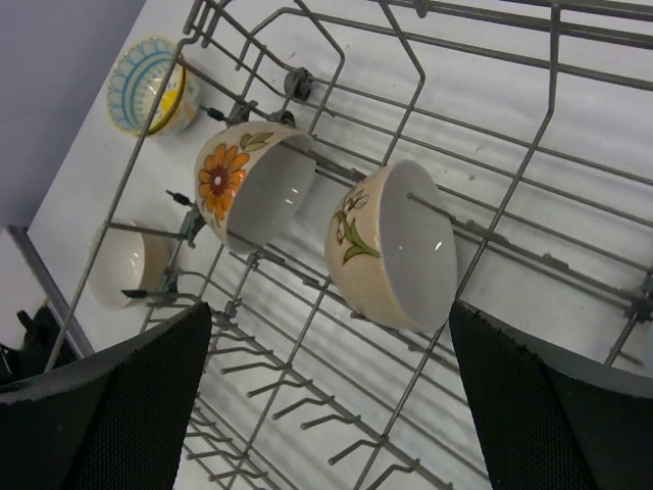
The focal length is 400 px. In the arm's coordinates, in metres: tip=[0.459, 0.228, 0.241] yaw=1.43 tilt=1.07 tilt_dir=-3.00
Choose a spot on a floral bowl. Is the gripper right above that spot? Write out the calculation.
Floral bowl: pixel (230, 178)
Going straight down, the gripper lands at: (452, 299)
Gap right in the image ≈ -0.124 m
Gap up in the image ≈ 0.086 m
Image right, in the arm's axes = (cos(yaw), sin(yaw)) = (cos(1.43), sin(1.43)) = (0.140, 0.990)
Image up, in the arm's axes = (-sin(yaw), cos(yaw)) = (-0.990, 0.140)
Move = gap right × image right + gap up × image up = -0.124 × (0.140, 0.990) + 0.086 × (-0.990, 0.140) = (-0.102, -0.111) m
New position = tip + move = (0.459, 0.228) + (-0.102, -0.111) = (0.357, 0.117) m
Distance to move = √((-0.102)² + (-0.111)²) = 0.151 m
Lined up (within 0.02 m)? 0.151 ≥ 0.02, so no
